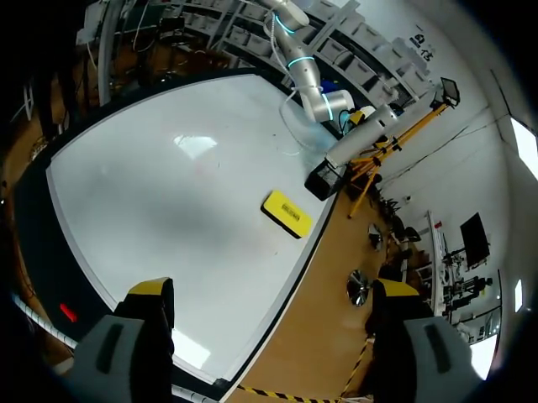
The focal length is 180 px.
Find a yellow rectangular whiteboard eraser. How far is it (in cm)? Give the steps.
Position in the image: (277, 206)
Opposite edges: (267, 198), (308, 232)
Size in pixels = √((308 - 267)² + (232 - 198)²) = 53 px
Physical size ≈ 11.1 cm
Depth = focal length · physical size / size in pixels = 180 · 11.1 / 53 = 37.7 cm
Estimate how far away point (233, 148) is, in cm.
39.8
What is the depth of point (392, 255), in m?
2.061
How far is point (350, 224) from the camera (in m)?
1.800
